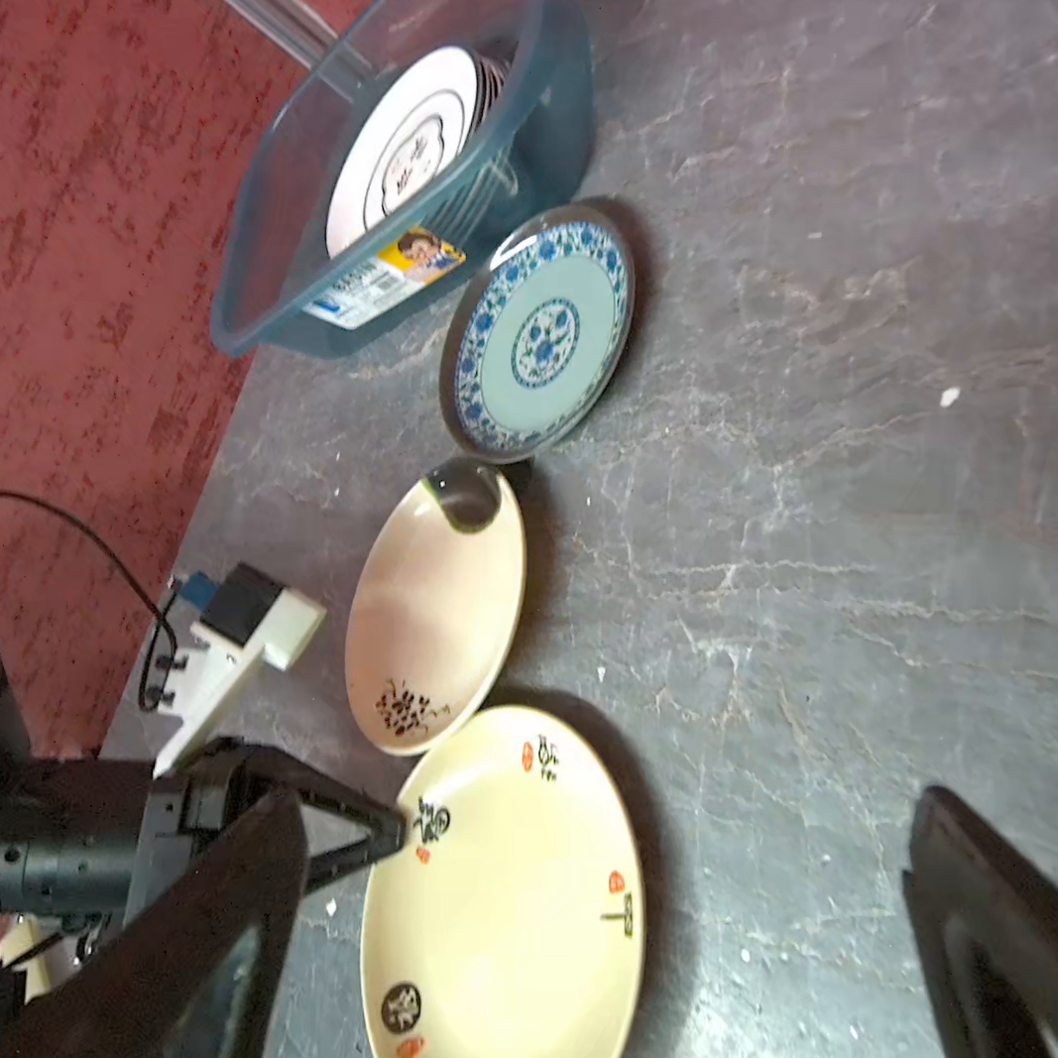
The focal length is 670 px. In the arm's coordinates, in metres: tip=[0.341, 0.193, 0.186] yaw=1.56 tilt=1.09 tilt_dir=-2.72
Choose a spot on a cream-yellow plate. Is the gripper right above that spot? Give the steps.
Cream-yellow plate: pixel (510, 903)
Where the gripper would land: (923, 821)
Error right in the image ≈ -0.182 m
Error up in the image ≈ -0.030 m
Image right, in the arm's axes = (cos(yaw), sin(yaw)) = (cos(1.56), sin(1.56)) = (0.011, 1.000)
Image up, in the arm's axes = (-sin(yaw), cos(yaw)) = (-1.000, 0.011)
Move = error right × image right + error up × image up = -0.182 × (0.011, 1.000) + (-0.030) × (-1.000, 0.011) = (0.028, -0.182) m
Target = tip + move = (0.341, 0.193) + (0.028, -0.182) = (0.369, 0.011) m
Length of the move = √(0.028² + (-0.182)²) = 0.184 m
Lined up (within 0.02 m)? 0.184 ≥ 0.02, so no
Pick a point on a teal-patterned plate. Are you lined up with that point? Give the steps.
Teal-patterned plate: pixel (539, 338)
Where the gripper would land: (923, 821)
Error right in the image ≈ -0.163 m
Error up in the image ≈ 0.242 m
Image right, in the arm's axes = (cos(yaw), sin(yaw)) = (cos(1.56), sin(1.56)) = (0.011, 1.000)
Image up, in the arm's axes = (-sin(yaw), cos(yaw)) = (-1.000, 0.011)
Move = error right × image right + error up × image up = -0.163 × (0.011, 1.000) + 0.242 × (-1.000, 0.011) = (-0.244, -0.160) m
Target = tip + move = (0.341, 0.193) + (-0.244, -0.160) = (0.097, 0.033) m
Length of the move = √((-0.244)² + (-0.160)²) = 0.292 m
Lined up (within 0.02 m)? 0.292 ≥ 0.02, so no
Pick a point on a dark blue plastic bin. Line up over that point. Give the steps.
Dark blue plastic bin: pixel (539, 1)
Where the gripper would land: (923, 821)
Error right in the image ≈ -0.089 m
Error up in the image ≈ 0.367 m
Image right, in the arm's axes = (cos(yaw), sin(yaw)) = (cos(1.56), sin(1.56)) = (0.011, 1.000)
Image up, in the arm's axes = (-sin(yaw), cos(yaw)) = (-1.000, 0.011)
Move = error right × image right + error up × image up = -0.089 × (0.011, 1.000) + 0.367 × (-1.000, 0.011) = (-0.368, -0.085) m
Target = tip + move = (0.341, 0.193) + (-0.368, -0.085) = (-0.027, 0.108) m
Length of the move = √((-0.368)² + (-0.085)²) = 0.378 m
Lined up before the move (within 0.02 m)? 0.378 ≥ 0.02, so no
